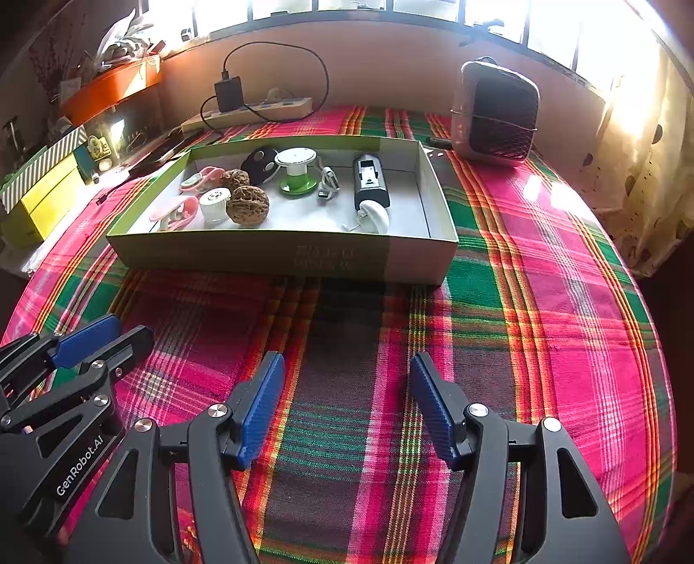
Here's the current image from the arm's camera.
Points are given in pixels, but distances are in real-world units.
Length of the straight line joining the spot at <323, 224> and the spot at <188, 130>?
It comes to 16.9 inches.
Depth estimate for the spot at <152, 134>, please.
Somewhere near 16.5 inches.
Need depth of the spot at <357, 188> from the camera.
Looks like 7.4 inches.
